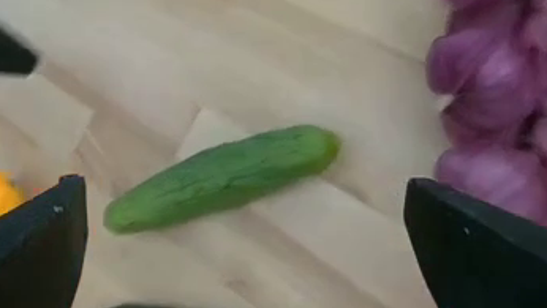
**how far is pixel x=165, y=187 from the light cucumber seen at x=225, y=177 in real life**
44 millimetres

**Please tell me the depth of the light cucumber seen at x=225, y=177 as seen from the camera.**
314 millimetres

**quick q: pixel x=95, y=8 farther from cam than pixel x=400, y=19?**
yes

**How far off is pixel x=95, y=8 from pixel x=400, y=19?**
235 millimetres

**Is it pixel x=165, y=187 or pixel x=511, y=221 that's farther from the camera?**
pixel x=165, y=187

